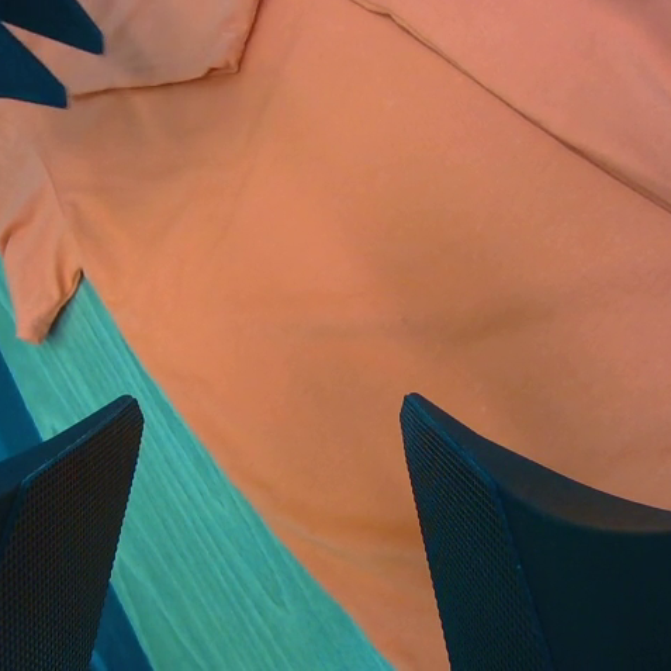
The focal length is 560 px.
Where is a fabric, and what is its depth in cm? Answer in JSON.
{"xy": [321, 234], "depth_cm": 30.5}
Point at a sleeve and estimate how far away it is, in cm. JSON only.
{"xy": [2, 170], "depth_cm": 45.0}
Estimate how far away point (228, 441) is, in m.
0.329
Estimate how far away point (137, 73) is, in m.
0.377
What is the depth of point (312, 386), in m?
0.304
